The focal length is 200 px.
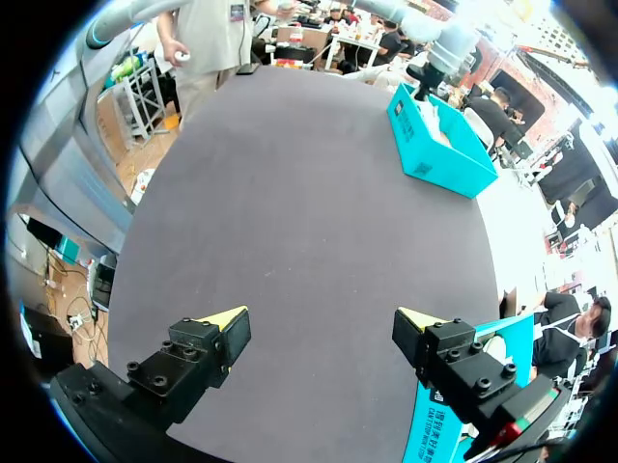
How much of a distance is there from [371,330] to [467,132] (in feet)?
2.494

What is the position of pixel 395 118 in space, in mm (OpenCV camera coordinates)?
(247, -407, 575)

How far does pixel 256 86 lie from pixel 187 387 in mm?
826

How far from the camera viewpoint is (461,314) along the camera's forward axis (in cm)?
37.5

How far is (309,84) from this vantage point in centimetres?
62.9

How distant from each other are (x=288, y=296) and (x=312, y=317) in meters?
0.054

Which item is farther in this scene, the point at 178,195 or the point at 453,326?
the point at 178,195

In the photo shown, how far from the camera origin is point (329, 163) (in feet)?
1.511

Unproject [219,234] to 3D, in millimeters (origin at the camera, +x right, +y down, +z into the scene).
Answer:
(-189, -5, 339)

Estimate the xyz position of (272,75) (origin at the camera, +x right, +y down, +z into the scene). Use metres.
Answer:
(-0.206, -0.666, 0.622)

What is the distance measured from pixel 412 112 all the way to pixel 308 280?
529 millimetres

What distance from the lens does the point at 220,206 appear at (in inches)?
14.20

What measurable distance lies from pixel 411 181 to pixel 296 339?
470 millimetres

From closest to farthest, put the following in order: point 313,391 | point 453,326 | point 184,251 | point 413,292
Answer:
1. point 453,326
2. point 313,391
3. point 184,251
4. point 413,292

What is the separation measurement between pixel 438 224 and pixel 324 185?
307 mm

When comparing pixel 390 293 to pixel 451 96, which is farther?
pixel 451 96

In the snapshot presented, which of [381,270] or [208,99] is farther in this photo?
[208,99]

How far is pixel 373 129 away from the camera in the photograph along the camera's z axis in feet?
1.850

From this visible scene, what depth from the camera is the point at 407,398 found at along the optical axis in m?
0.280

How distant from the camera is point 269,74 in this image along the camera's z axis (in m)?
0.624

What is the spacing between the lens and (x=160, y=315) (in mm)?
253

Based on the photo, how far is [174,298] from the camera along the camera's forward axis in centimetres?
27.4

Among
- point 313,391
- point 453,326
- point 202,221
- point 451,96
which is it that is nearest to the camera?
point 453,326
